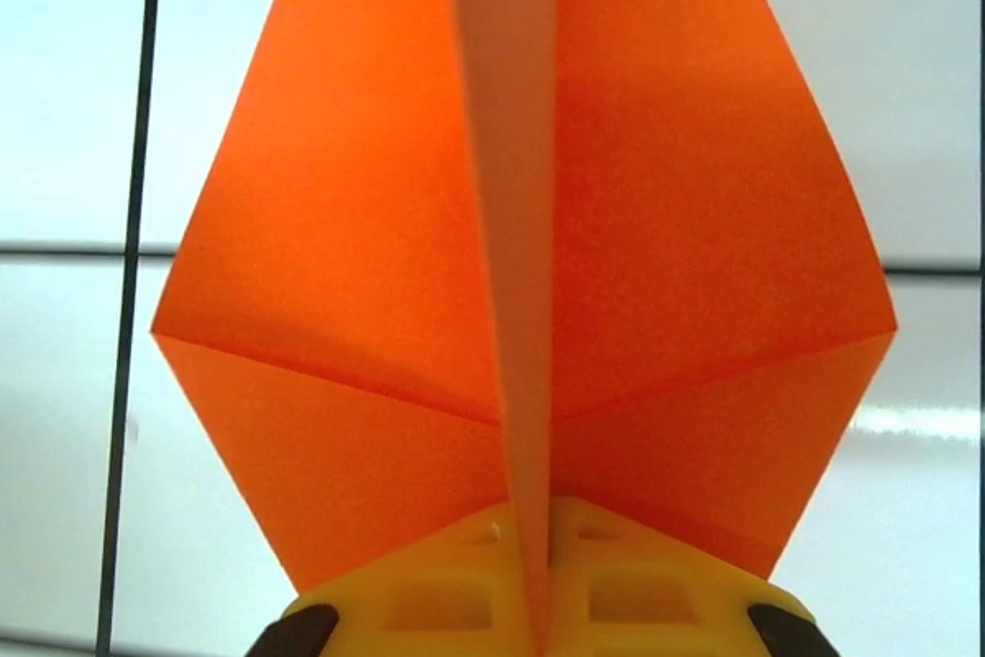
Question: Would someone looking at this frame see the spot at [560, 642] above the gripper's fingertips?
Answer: no

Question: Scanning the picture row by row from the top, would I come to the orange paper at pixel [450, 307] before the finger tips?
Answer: yes

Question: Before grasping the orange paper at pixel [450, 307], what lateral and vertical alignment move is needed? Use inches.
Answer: left: 0.5 in and up: 1.4 in

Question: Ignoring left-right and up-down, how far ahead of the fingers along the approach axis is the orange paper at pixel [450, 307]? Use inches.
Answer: roughly 0.2 in

